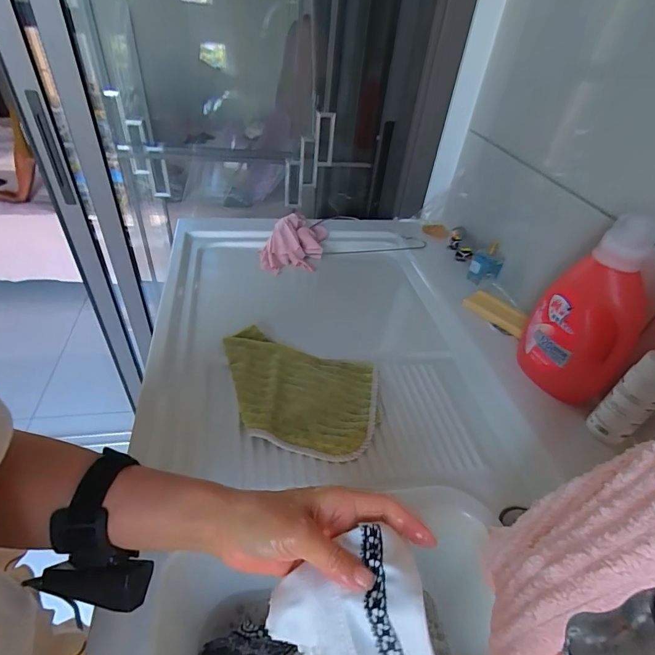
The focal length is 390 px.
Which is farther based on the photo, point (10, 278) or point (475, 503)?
point (10, 278)

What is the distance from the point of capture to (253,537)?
24.3 centimetres

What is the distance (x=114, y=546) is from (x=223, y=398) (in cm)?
89.0

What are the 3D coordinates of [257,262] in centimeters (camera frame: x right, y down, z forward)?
(-16.9, -15.3, 95.6)

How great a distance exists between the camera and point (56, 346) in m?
2.059

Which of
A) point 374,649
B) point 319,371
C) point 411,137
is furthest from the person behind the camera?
point 411,137

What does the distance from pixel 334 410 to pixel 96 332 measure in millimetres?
1901

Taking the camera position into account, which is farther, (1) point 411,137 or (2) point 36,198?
(2) point 36,198

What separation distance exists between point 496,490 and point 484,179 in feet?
2.179

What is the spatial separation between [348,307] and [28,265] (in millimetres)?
1678

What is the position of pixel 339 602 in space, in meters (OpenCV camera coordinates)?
(0.008, 0.175, 0.236)

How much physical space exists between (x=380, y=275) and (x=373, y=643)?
2.415ft

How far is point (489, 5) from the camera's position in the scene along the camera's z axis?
801 mm

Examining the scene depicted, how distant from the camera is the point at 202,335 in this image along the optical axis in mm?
1101

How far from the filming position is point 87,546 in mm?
260

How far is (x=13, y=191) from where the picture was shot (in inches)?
70.75

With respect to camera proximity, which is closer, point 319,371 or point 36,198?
point 319,371

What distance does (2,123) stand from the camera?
6.343ft

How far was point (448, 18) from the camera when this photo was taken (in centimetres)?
80.2

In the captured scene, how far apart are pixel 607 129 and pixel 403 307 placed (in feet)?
3.369

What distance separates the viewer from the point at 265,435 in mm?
476

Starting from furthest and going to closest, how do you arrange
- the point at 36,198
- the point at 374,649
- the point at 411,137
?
the point at 36,198 > the point at 411,137 > the point at 374,649

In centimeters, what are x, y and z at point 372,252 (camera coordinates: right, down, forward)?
(10.0, -16.3, 87.6)
